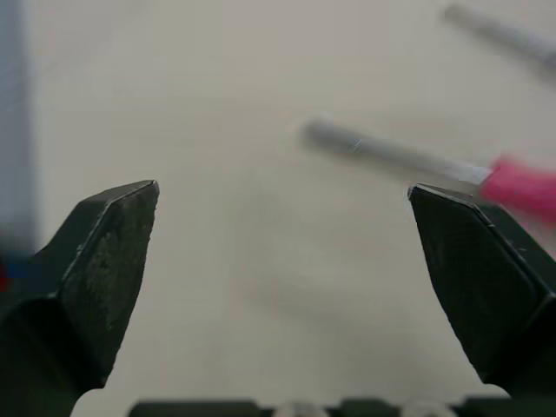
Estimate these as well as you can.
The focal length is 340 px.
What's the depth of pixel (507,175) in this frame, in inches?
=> ~5.4 inches.
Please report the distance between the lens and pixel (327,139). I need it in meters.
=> ~0.183 meters.
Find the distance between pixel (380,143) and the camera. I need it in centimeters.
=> ~17.1 centimeters.
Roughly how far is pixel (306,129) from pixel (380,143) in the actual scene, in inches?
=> ~1.7 inches.
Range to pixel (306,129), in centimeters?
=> ~19.1 centimeters.
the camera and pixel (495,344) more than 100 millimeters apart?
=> No.
